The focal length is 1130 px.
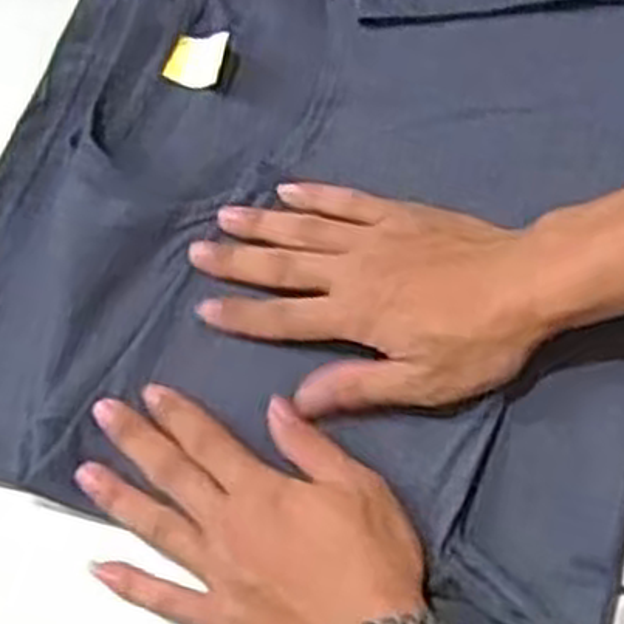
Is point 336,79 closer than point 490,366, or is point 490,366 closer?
point 490,366

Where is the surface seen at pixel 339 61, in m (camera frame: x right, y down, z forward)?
(0.015, -0.140, 0.619)

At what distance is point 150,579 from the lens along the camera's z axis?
1.823 feet

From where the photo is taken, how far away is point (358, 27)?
2.040ft

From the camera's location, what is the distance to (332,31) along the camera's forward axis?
0.624m

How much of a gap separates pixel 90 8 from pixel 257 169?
0.144 metres

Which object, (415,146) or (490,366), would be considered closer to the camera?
(490,366)

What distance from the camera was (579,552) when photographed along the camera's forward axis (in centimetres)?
53.8

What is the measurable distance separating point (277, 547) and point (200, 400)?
0.290 feet

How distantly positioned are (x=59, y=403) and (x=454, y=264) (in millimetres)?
205

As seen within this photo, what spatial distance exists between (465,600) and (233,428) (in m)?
0.137

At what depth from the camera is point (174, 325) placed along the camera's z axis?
0.586 metres

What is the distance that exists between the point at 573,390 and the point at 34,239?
28.8 centimetres

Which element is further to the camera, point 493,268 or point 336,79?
point 336,79

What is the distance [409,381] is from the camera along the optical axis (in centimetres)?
53.5

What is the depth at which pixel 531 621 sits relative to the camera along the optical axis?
52.9 centimetres

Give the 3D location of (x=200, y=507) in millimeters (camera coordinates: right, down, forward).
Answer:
(-51, 89, 543)

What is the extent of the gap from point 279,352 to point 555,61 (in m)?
0.220

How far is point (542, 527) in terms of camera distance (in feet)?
1.776

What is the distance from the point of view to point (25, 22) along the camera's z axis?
25.84 inches

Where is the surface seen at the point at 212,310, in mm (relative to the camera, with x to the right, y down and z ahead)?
(-50, -2, 583)
